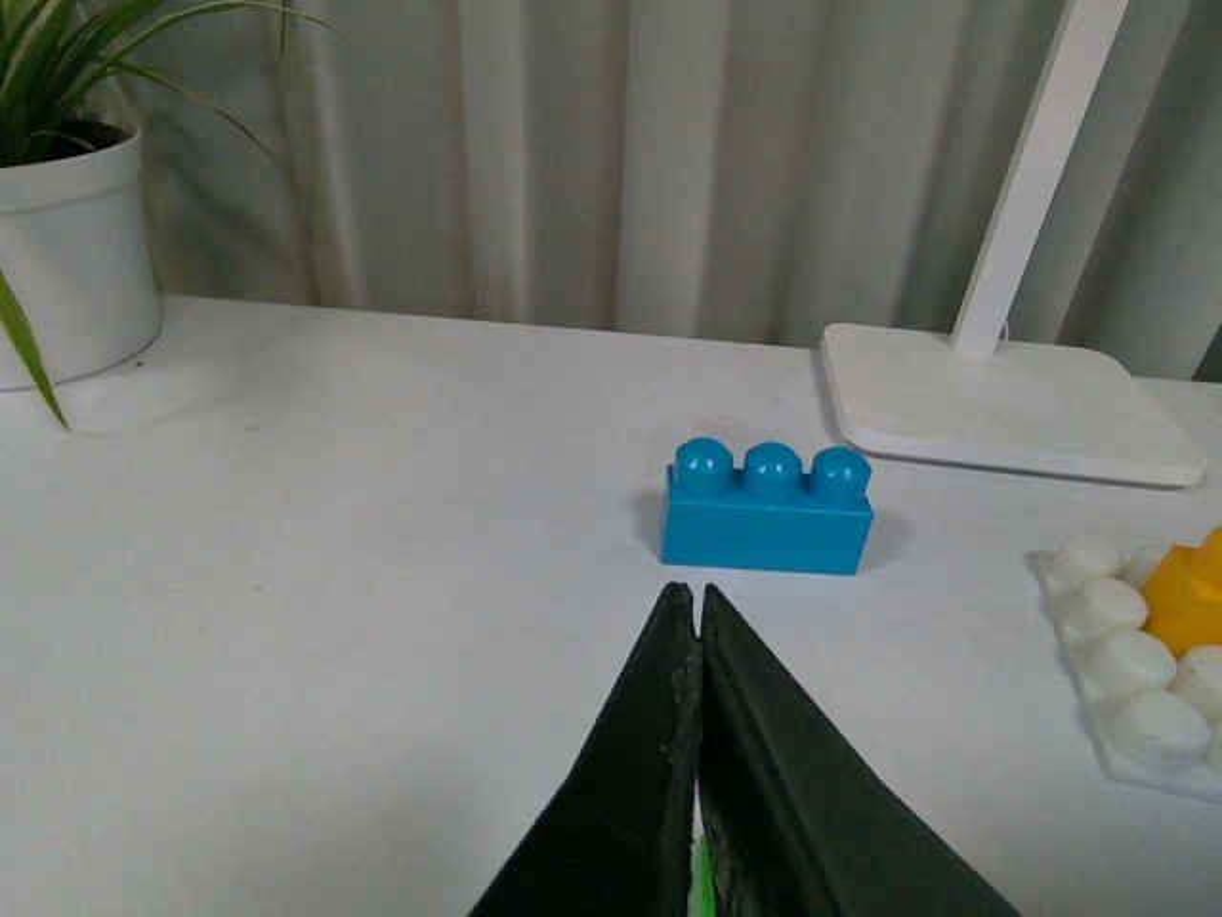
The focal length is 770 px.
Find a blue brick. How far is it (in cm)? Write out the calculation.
Pixel: (768, 511)
Edges: (665, 500), (873, 512)
Span in the image = √((873 − 665)² + (512 − 500)²) = 208 px
Physical span ≈ 9.6 cm
Distance from the camera = focal length × physical span / span in the image = 770 × 9.6 / 208 = 35.5 cm
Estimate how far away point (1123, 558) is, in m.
0.393
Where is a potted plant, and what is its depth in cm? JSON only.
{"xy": [73, 213], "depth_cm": 44.2}
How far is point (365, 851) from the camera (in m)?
0.251
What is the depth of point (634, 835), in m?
0.060
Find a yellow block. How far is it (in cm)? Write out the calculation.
Pixel: (1196, 589)
Edges: (1180, 545), (1180, 658)
Span in the image = 658 − 545 = 113 px
Physical span ≈ 4.7 cm
Distance from the camera = focal length × physical span / span in the image = 770 × 4.7 / 113 = 32.0 cm
